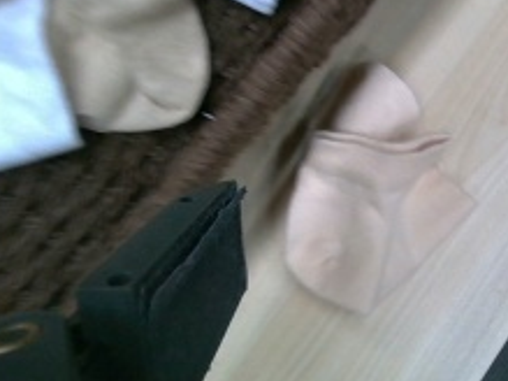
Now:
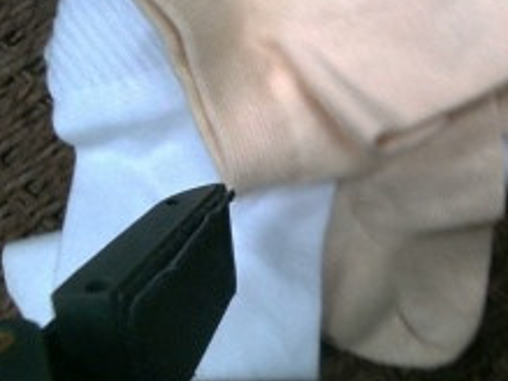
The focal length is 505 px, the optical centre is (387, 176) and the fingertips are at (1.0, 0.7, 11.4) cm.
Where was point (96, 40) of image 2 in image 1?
out of view
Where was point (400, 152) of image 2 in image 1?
out of view
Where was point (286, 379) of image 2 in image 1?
[53, 149]
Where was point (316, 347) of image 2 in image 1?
[69, 117]
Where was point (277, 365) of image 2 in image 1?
[43, 138]
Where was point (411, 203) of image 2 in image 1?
out of view
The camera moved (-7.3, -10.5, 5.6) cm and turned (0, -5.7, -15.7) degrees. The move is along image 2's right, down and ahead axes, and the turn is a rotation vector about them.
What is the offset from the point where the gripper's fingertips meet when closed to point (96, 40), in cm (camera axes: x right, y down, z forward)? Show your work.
Match in image 1: out of view, so can't triangulate
Depth by eye ≈ 13.4 cm
Right of the camera = (x − centre x) × depth ÷ focal length = (96 − 387) × 13.4 ÷ 505 = -7.7 cm
Down from the camera = (y − centre y) × depth ÷ focal length = (40 − 176) × 13.4 ÷ 505 = -3.6 cm
From the fingertips = (right, down, depth) − fingertips = (-7.7, -3.6, 13.4) − (1.0, 0.7, 11.4) = (-8.7, -4.3, 2.0) cm
Is that point where the fingertips would close? no
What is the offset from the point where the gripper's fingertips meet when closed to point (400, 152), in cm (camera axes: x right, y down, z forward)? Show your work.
Match in image 1: out of view, so can't triangulate
Depth by eye ≈ 14.3 cm
Right of the camera = (x − centre x) × depth ÷ focal length = (400 − 387) × 14.3 ÷ 505 = 0.4 cm
Down from the camera = (y − centre y) × depth ÷ focal length = (152 − 176) × 14.3 ÷ 505 = -0.7 cm
From the fingertips = (right, down, depth) − fingertips = (0.4, -0.7, 14.3) − (1.0, 0.7, 11.4) = (-0.6, -1.4, 2.9) cm
Is that point where the fingertips would close? no
